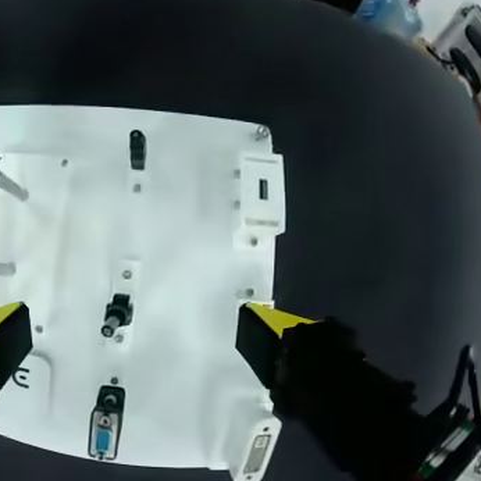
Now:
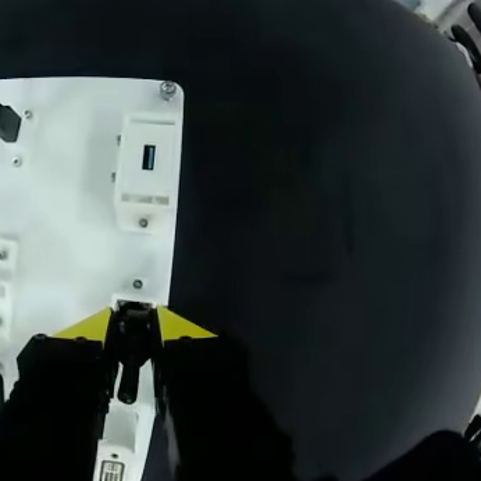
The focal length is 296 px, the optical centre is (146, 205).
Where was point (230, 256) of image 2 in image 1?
[309, 266]
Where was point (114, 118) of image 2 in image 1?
[221, 154]
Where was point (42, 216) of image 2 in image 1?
[164, 237]
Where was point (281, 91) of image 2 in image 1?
[335, 134]
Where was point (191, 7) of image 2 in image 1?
[261, 56]
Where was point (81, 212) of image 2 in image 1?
[200, 233]
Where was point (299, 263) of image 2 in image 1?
[355, 269]
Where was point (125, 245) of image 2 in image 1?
[238, 260]
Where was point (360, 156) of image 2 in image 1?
[391, 185]
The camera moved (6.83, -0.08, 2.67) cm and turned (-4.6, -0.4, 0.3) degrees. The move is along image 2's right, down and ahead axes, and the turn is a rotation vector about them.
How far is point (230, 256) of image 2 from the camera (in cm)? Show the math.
Match in image 1: (309, 266)
Lens distortion: too large to triangulate
Estimated depth ~ 15.2 cm
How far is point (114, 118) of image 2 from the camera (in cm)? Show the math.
Match in image 1: (221, 154)
Lens distortion: small
Without the rotation = (221, 154) rotated by (4.6, 0.4, -0.3) degrees = (224, 129)
Shift in x = 224 - 114 = 110 px
Pixels from centre = 224 - 146 = 78 px
Depth = (focal length * move right - pixels from centre * move ahead) / shift = (296 * 6.83 - 78 * 2.67) / 110 = (2021.68 - 208.26) / 110 = 1813.42 / 110 = 16.5 cm
